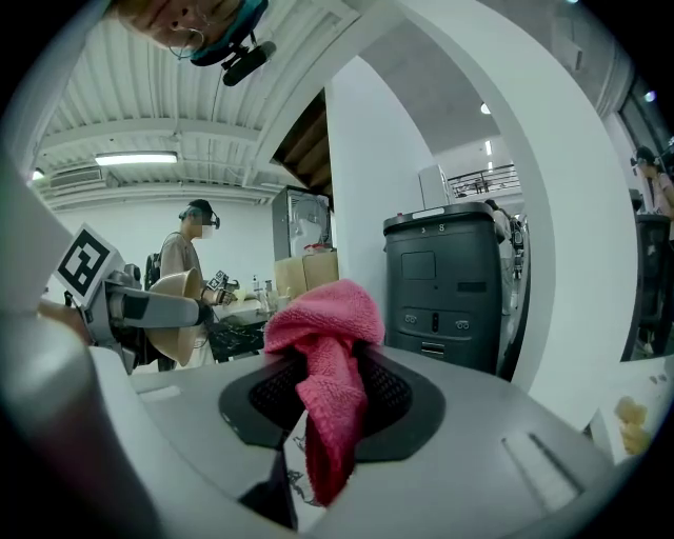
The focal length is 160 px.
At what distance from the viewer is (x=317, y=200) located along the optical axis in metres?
1.816

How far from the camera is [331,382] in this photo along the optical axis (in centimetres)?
7.6

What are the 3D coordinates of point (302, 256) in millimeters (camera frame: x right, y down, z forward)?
(-180, -54, 855)

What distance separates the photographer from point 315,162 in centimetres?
206.6

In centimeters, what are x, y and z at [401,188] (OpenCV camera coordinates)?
(62.6, -73.4, 135.8)

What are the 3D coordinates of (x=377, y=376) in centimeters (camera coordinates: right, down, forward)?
(2.4, 6.3, 7.8)

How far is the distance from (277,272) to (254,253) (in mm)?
2336

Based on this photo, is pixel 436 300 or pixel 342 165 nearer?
pixel 436 300

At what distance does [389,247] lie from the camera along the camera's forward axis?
80.2cm

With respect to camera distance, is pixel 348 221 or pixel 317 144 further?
pixel 317 144

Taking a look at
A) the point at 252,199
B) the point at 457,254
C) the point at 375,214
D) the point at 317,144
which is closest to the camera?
the point at 457,254

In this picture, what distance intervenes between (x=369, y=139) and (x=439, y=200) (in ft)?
3.568

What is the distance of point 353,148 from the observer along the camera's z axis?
0.952 meters

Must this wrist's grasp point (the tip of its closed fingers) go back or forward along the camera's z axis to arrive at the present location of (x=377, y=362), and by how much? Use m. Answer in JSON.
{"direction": "back", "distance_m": 0.028}

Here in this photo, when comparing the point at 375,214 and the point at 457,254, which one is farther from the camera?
the point at 375,214

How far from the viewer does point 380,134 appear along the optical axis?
121.7 cm

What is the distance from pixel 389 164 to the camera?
124.6 cm

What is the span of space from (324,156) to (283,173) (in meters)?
0.834

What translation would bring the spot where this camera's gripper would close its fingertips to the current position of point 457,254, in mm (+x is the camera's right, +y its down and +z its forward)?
(495, -101, 438)

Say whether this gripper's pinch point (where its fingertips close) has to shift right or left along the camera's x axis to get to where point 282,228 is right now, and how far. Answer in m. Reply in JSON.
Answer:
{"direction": "left", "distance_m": 0.579}

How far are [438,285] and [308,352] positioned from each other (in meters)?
0.682

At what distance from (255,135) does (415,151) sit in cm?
218.5

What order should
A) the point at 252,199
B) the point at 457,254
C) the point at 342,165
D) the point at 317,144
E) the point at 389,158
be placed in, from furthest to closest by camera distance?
1. the point at 252,199
2. the point at 317,144
3. the point at 389,158
4. the point at 342,165
5. the point at 457,254

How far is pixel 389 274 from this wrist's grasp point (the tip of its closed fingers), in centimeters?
77.4

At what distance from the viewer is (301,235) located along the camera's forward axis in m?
1.667

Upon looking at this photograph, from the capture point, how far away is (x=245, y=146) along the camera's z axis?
6.046ft

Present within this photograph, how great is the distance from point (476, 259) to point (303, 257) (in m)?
0.804
